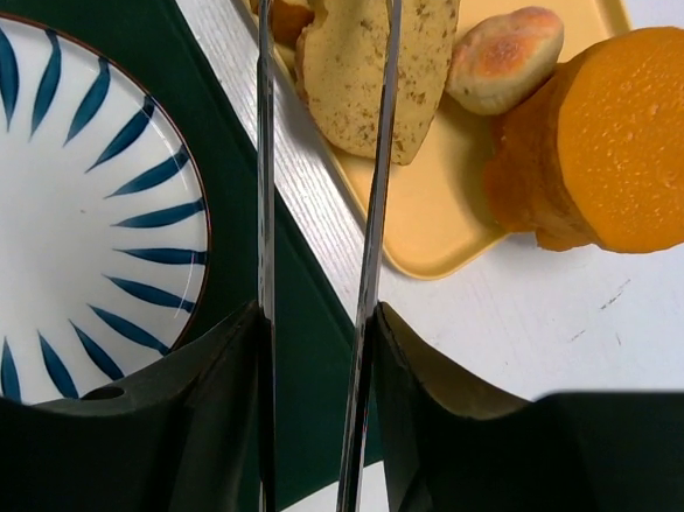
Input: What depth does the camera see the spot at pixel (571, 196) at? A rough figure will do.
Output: I'd say 22 centimeters.
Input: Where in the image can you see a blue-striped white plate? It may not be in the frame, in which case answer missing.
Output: (69, 207)
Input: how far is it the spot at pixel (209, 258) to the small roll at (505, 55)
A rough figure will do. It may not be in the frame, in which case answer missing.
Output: It comes to 19 centimeters.
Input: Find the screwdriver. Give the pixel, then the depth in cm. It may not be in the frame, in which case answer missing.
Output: missing
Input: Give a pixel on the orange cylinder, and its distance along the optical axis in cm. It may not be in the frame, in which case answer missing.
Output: (616, 148), 22 centimeters
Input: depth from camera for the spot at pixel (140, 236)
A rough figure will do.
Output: Roughly 24 centimeters.
